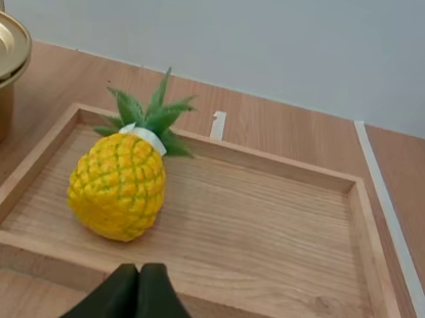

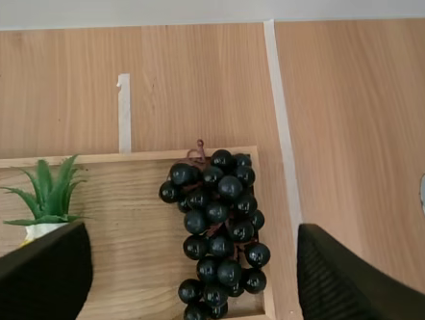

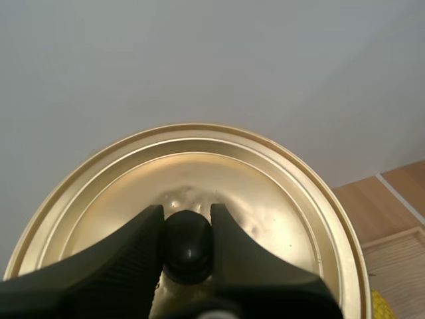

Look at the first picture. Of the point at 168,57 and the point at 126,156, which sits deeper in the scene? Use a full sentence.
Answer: Of the two, the point at 168,57 and the point at 126,156, the farther is the point at 168,57.
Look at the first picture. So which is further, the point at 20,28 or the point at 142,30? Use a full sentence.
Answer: Depth comparison of the point at 20,28 and the point at 142,30: the farther is the point at 142,30.
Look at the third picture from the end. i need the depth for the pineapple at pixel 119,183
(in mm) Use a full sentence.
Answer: The camera depth at the pineapple at pixel 119,183 is 223 mm.
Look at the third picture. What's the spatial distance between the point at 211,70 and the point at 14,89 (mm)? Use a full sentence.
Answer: The point at 211,70 and the point at 14,89 sit about 223 mm from each other.
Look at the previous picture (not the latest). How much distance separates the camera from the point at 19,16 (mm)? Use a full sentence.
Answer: By my estimate, the point at 19,16 is 392 mm from the camera.
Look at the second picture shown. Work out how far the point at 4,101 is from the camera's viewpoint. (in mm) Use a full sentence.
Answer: The distance between the lens and the point at 4,101 is 394 mm.
